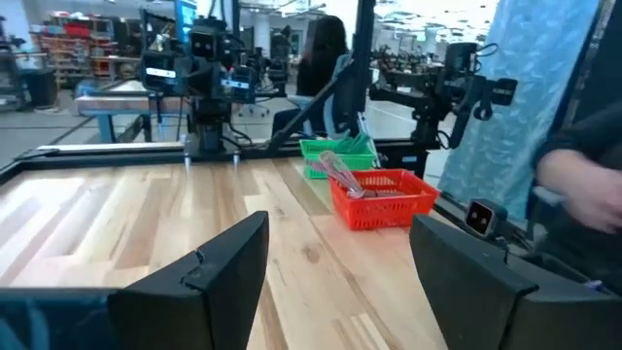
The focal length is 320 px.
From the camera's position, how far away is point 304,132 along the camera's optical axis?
2.711ft

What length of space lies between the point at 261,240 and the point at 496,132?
2801 mm

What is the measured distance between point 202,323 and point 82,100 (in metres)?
1.988

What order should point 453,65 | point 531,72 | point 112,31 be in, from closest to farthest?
point 453,65 < point 531,72 < point 112,31

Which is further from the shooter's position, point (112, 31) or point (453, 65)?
point (112, 31)

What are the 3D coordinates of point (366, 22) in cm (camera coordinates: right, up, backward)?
(12.7, 36.7, -74.0)

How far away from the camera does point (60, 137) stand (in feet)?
11.432

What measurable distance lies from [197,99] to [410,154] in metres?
0.594

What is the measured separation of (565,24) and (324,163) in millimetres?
2297

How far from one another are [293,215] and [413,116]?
581 millimetres

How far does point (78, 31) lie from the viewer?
398.5cm

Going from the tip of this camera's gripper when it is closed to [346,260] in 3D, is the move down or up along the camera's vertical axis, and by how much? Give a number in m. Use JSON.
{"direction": "down", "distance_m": 0.088}

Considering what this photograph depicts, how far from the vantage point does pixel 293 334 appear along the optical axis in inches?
11.67

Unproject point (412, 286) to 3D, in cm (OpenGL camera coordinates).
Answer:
(11.7, -12.7, -36.7)

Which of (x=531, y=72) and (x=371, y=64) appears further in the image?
(x=531, y=72)

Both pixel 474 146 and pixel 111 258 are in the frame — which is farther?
pixel 474 146

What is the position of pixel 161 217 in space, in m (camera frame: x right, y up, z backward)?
(-0.237, -0.062, -0.491)

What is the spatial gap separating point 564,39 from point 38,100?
567.5 cm

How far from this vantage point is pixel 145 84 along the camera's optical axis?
541 millimetres

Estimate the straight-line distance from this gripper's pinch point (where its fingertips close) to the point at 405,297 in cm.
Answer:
28.3

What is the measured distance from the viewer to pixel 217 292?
0.203ft

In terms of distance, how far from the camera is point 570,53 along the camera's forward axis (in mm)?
1951

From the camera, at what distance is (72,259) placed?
38.5 centimetres

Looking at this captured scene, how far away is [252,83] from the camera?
1.831 ft

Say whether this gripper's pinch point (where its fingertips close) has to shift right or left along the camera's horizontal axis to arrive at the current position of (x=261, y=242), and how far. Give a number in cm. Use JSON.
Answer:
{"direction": "left", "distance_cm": 2.5}

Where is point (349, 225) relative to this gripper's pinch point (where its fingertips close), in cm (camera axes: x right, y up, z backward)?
(4.5, -5.2, -36.5)

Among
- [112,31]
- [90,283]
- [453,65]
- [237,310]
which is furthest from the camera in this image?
[112,31]
